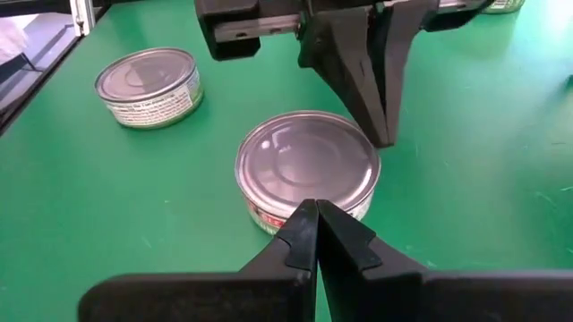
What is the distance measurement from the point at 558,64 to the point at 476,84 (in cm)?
9.0

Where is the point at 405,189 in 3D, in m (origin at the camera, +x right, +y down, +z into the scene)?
(0.076, 0.019, 0.196)

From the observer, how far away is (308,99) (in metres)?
0.267

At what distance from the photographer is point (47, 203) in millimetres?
205

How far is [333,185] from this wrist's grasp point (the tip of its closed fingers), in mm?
37

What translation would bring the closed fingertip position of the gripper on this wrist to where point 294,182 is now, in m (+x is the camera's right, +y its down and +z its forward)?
(-0.010, -0.008, 0.039)

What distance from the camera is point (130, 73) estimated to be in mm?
252

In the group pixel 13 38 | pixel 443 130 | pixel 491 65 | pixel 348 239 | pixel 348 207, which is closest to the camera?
pixel 348 239

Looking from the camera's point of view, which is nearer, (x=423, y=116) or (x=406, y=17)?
(x=406, y=17)

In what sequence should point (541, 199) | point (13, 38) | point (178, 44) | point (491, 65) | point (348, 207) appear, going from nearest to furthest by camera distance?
1. point (348, 207)
2. point (541, 199)
3. point (491, 65)
4. point (178, 44)
5. point (13, 38)

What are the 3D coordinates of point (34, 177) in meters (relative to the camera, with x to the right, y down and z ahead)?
(-0.201, 0.012, 0.223)

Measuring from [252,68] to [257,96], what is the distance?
0.169 feet

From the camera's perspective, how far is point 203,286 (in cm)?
3.5

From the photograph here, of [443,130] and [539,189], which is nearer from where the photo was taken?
[539,189]

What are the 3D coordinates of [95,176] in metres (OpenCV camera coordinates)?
(-0.151, 0.012, 0.220)

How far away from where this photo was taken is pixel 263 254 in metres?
0.065

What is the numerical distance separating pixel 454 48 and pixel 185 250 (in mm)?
329

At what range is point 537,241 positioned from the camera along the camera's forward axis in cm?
16.7

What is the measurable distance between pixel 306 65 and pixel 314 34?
25 millimetres

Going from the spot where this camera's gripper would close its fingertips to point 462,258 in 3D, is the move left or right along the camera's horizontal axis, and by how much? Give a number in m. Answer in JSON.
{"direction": "right", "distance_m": 0.085}

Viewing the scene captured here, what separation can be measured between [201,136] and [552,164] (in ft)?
0.862

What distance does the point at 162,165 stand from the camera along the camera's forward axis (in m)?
0.223

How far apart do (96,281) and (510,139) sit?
0.298 meters

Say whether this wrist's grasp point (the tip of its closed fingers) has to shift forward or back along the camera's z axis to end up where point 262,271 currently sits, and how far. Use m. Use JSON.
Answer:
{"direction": "back", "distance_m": 0.051}

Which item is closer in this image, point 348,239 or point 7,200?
point 348,239

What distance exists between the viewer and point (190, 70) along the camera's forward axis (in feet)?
0.820

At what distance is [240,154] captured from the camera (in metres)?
0.161
